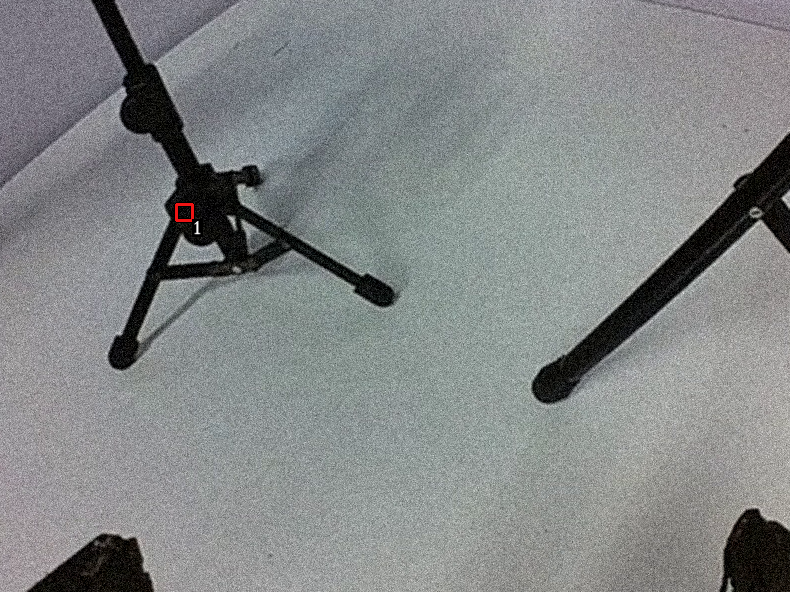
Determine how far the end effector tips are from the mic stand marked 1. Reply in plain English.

Roughly 12.4 in.

